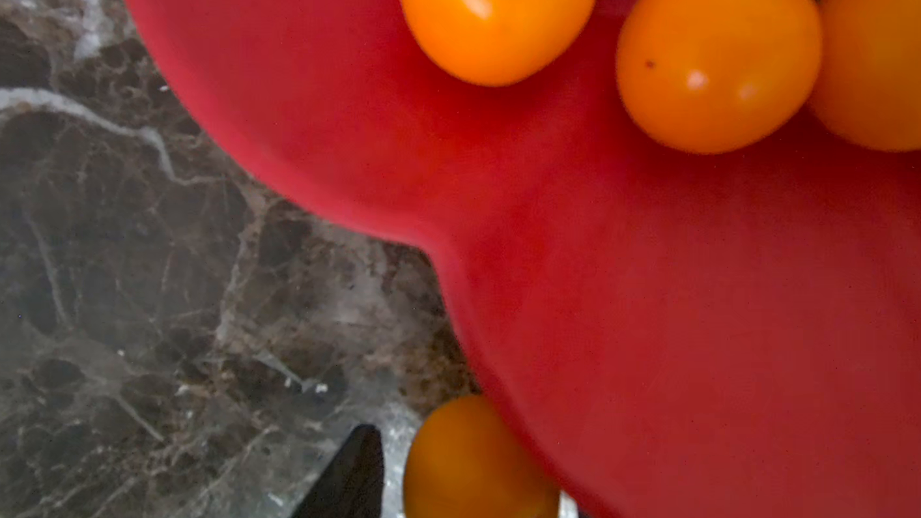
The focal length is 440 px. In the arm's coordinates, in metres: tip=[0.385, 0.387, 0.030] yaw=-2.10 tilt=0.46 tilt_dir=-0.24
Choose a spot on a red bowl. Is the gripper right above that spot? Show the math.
Red bowl: at (734, 350)
Spot straight below the gripper: (480, 447)
Gap right in the picture ≈ 0.043 m
Gap up in the picture ≈ 0.028 m
Picture right, in the arm's axes = (cos(yaw), sin(yaw)) = (cos(-2.10), sin(-2.10)) = (-0.505, -0.863)
Picture up, in the arm's axes = (-sin(yaw), cos(yaw)) = (0.863, -0.505)
Move = gap right × picture right + gap up × picture up = 0.043 × (-0.505, -0.863) + 0.028 × (0.863, -0.505) = (0.002, -0.051) m
Target = tip + move = (0.385, 0.387) + (0.002, -0.051) = (0.387, 0.336) m
Distance to move = √(0.002² + (-0.051)²) = 0.051 m
Lined up (within 0.02 m)? 0.051 ≥ 0.02, so no
